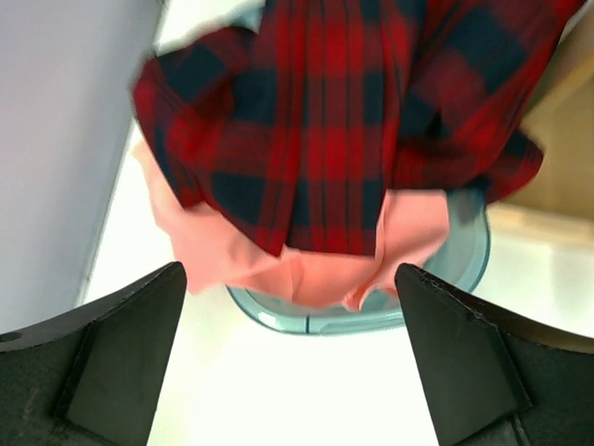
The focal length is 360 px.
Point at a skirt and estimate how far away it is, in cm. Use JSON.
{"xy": [343, 121], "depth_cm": 28.3}
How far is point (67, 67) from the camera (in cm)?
42.8
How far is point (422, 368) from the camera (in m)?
0.124
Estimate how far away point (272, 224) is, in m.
0.304
